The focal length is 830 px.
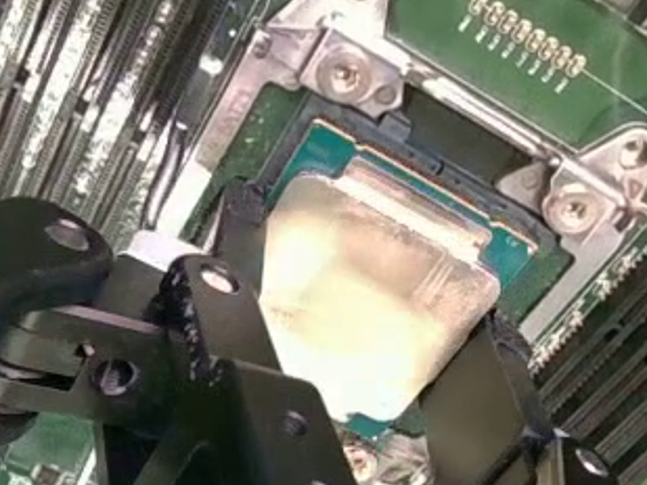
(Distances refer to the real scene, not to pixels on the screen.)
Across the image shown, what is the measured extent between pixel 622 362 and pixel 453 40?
0.243 feet

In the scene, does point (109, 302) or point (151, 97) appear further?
point (151, 97)

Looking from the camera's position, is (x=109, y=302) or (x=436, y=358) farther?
(x=436, y=358)

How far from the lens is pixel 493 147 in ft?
0.474

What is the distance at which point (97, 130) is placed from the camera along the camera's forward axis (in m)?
0.143

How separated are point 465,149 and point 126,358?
0.072 meters

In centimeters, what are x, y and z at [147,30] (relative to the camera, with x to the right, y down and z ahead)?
(-2.8, -3.3, 13.5)

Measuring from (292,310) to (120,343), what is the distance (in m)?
0.049

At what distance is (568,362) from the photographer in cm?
16.6

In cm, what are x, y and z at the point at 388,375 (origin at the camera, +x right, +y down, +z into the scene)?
(1.2, 2.5, 15.2)

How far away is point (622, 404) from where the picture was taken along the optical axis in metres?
0.172

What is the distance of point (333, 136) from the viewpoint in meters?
0.138

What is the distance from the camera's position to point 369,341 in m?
0.149

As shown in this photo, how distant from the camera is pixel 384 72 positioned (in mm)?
134

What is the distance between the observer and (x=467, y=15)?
0.444 ft

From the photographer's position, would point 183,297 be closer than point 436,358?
Yes

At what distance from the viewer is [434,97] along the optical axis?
14.0 centimetres

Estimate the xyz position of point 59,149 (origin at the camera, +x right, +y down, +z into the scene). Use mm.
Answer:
(-45, -16, 144)

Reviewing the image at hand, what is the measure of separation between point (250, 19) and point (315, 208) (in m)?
0.031

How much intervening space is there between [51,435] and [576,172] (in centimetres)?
12.1
